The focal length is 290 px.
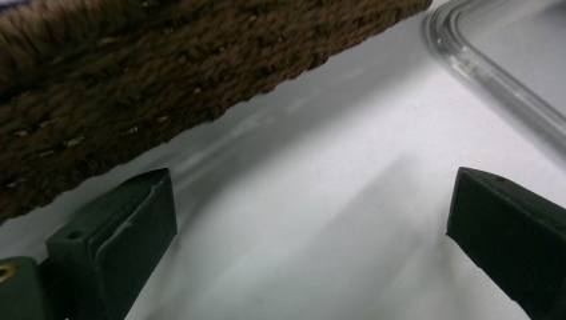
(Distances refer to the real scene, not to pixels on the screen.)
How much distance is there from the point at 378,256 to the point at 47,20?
0.363ft

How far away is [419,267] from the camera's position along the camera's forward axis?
100 millimetres

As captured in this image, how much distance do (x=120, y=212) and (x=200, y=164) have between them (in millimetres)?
49

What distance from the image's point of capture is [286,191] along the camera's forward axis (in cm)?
11.0

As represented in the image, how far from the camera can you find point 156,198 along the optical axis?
0.08 m

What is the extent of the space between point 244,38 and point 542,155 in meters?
0.13

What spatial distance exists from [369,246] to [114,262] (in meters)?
0.08

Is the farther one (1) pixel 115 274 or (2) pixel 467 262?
(2) pixel 467 262

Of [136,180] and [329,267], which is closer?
[136,180]

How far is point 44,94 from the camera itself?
0.07 meters

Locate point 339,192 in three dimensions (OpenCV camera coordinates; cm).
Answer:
(2.1, 1.2, 11.1)

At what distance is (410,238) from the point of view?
0.10 meters

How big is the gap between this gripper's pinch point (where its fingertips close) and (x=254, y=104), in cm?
4.1

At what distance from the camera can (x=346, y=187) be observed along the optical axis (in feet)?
0.37

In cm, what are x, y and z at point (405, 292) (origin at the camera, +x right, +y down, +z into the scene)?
(4.1, 4.5, 9.7)

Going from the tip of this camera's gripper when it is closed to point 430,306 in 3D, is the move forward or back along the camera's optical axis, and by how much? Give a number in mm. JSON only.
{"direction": "back", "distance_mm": 19}

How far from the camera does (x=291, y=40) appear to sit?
0.11 m

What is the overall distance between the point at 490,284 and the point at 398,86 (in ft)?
0.29

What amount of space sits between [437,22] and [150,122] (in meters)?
0.15

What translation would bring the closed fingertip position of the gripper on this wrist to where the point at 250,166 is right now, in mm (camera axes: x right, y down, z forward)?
(-23, -5, 0)

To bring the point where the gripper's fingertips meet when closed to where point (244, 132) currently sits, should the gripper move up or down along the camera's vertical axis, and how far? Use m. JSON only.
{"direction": "up", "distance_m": 0.019}

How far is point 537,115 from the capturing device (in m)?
0.13

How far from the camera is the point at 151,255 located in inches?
2.95

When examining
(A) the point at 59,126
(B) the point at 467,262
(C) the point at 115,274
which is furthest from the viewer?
(B) the point at 467,262

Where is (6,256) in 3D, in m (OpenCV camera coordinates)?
(-0.091, 0.032, 0.094)

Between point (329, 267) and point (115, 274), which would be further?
point (329, 267)

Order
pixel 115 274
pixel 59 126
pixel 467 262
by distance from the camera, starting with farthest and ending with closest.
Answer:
pixel 467 262 → pixel 59 126 → pixel 115 274
